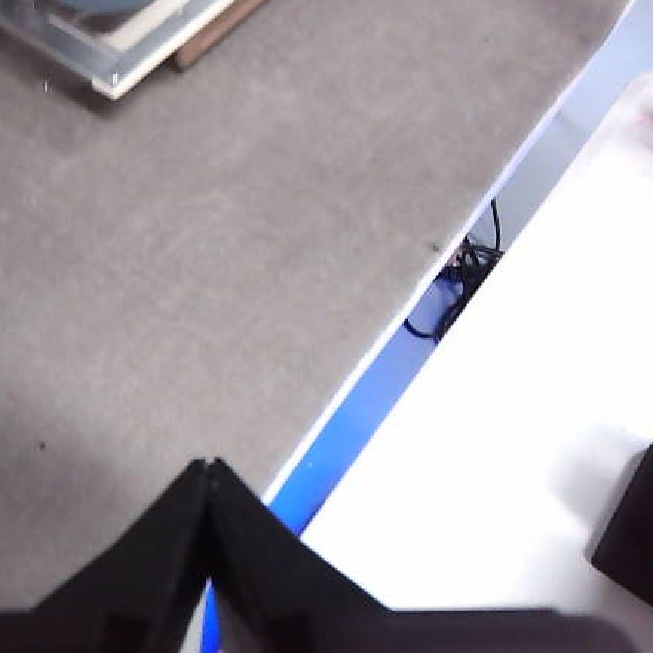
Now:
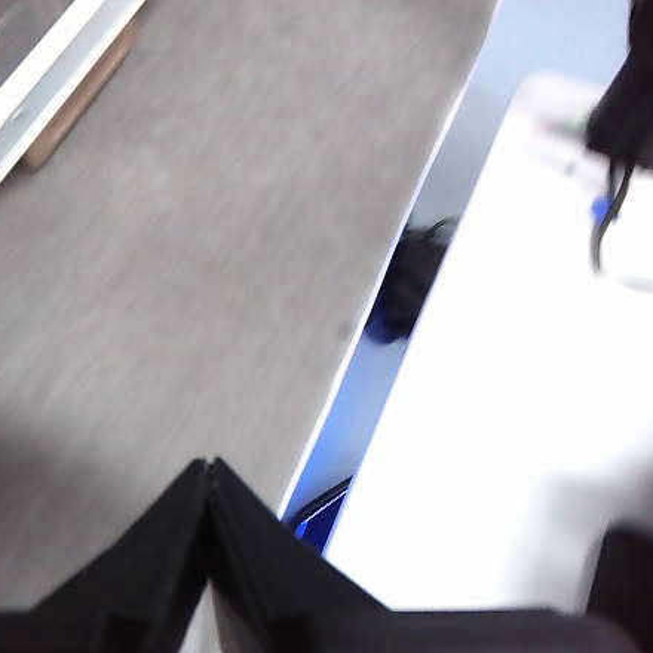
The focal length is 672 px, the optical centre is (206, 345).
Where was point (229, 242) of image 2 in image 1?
[342, 158]
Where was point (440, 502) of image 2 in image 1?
[494, 401]
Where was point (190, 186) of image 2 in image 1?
[316, 107]
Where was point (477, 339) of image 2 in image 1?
[554, 277]
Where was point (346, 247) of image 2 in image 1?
[448, 180]
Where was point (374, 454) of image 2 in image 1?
[441, 352]
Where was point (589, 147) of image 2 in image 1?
out of view
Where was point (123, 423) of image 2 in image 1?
[223, 284]
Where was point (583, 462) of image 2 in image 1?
[634, 395]
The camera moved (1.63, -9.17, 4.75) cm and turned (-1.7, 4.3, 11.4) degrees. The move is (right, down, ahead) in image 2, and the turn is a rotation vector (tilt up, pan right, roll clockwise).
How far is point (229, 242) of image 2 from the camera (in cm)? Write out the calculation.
Match in image 1: (342, 158)
Lens distortion: small
Corrected for the turn = (342, 158) rotated by (1.7, -4.3, -11.4) degrees = (250, 120)
Parallax in y = 120 − 242 = -122 px
Pixels from centre = 120 − 345 = -225 px
Depth = (focal length × move down − pixels from centre × move ahead) / parallax = (672 × (-9.17) − (-225) × 4.75) / (-122) = (-6162.24 − (-1068.75)) / (-122) = -5093.49 / (-122) = 41.7 cm
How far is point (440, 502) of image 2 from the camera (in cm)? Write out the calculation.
Match in image 1: (494, 401)
Lens distortion: small
Corrected for the turn = (494, 401) rotated by (1.7, -4.3, -11.4) degrees = (439, 328)
Parallax in y = 328 − 502 = -174 px
Pixels from centre = 328 − 345 = -17 px
Depth = (focal length × move down − pixels from centre × move ahead) / parallax = (672 × (-9.17) − (-17) × 4.75) / (-174) = (-6162.24 − (-80.75)) / (-174) = -6081.49 / (-174) = 35.0 cm
